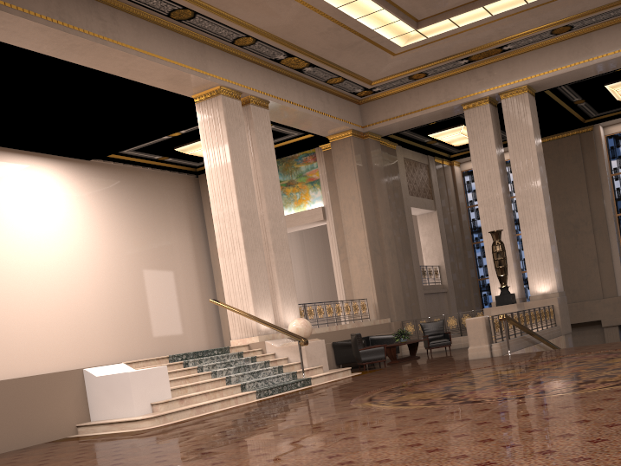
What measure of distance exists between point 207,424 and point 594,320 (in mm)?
18252

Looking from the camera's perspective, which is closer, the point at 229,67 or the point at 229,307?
the point at 229,307

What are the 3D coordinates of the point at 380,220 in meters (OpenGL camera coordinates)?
(1.98, 0.34, -21.66)

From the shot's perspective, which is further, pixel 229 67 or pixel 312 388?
pixel 229 67

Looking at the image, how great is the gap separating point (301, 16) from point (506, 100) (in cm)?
652

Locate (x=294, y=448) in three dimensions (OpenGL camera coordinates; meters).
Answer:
(-0.15, -1.84, -6.40)

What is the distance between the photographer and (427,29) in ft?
58.0

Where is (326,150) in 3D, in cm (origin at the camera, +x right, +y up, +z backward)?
(49, 236, -2265)

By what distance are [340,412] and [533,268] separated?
1200 cm

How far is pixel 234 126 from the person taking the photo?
659 inches

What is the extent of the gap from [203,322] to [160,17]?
10538 millimetres

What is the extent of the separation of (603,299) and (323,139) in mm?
10587

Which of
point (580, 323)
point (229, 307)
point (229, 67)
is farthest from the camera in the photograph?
point (580, 323)

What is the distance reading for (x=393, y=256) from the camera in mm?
21891

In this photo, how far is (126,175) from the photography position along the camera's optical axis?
21.8 metres

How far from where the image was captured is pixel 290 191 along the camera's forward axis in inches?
919

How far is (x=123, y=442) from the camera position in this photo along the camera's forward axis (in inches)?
360

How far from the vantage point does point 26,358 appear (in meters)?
17.7

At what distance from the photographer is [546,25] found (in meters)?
18.4

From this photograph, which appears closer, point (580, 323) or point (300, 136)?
point (300, 136)

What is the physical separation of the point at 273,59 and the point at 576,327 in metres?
14.2

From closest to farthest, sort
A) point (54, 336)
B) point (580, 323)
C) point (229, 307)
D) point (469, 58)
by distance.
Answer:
point (229, 307) → point (54, 336) → point (469, 58) → point (580, 323)

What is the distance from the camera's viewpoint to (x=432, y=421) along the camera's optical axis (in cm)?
672
